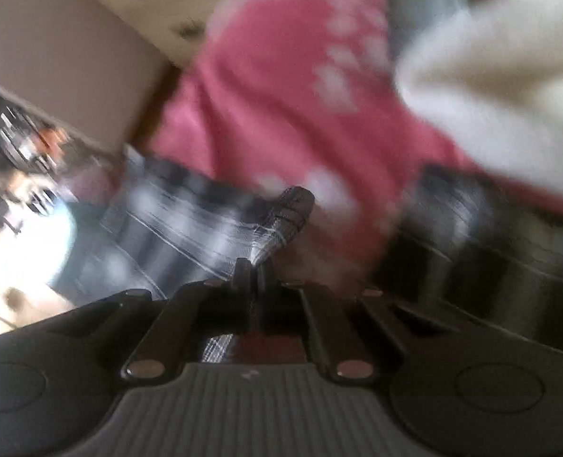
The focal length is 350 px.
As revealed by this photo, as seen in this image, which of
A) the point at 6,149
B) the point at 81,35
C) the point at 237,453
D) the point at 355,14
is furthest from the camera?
the point at 6,149

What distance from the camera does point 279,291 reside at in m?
0.091

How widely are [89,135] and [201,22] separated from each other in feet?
2.007

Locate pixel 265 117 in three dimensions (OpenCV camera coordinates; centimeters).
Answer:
(-1.0, -7.6, 23.4)

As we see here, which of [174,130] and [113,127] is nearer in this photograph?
[174,130]

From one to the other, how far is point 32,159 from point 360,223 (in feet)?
5.691

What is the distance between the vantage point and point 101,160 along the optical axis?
1.182m

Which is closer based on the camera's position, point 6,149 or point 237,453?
point 237,453

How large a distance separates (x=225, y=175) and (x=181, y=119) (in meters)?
0.079

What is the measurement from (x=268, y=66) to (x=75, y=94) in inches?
40.49

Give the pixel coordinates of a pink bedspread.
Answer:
[291,91]

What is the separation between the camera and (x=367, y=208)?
7.16 inches

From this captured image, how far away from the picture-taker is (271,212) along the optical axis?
0.593 feet

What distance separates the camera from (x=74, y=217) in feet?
2.859

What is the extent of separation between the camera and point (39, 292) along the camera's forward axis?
143.5 cm

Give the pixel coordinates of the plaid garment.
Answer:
[286, 209]

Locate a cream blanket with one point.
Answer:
[528, 72]

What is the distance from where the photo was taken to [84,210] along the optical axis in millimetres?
942

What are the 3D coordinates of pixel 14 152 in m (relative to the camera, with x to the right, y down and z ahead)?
(-1.179, -0.312, 1.230)

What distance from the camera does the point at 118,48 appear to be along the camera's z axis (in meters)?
1.001
